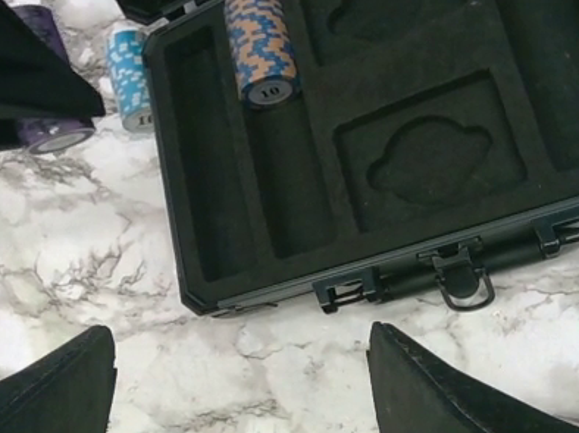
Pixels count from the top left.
Operator: What's the sideways correction so the jaws line up with the case seen at (515, 69)?
Robot: Right 5.4 inches
Operator: The case seen at (515, 69) — depth?
Robot: Around 11.7 inches
